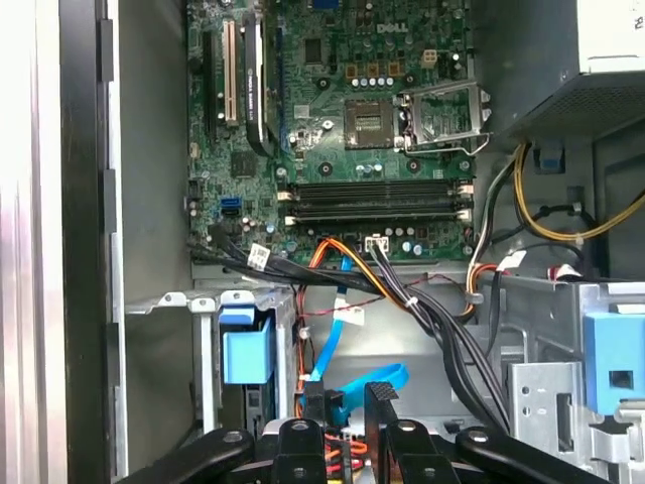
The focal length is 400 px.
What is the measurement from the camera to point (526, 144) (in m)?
0.323

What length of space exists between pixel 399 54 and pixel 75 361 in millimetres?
324

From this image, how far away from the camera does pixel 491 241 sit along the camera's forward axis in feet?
1.116

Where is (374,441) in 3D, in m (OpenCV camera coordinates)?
(0.017, 0.061, 0.125)

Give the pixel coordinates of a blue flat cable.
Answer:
(354,382)

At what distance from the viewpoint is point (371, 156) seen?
343 mm

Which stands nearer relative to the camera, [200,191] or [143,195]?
[143,195]

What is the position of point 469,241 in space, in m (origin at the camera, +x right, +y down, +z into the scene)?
(0.125, -0.004, 0.336)

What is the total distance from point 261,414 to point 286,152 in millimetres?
218

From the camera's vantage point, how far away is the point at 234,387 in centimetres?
20.8

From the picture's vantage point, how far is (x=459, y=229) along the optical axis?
339mm

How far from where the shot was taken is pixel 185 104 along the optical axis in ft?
1.145

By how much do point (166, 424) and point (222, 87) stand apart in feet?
0.897

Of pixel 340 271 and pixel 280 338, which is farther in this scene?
pixel 340 271

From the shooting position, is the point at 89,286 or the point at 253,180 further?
the point at 253,180

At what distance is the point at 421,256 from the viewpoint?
0.339 metres

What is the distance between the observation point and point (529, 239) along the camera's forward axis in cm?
34.4

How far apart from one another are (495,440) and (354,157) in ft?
0.886
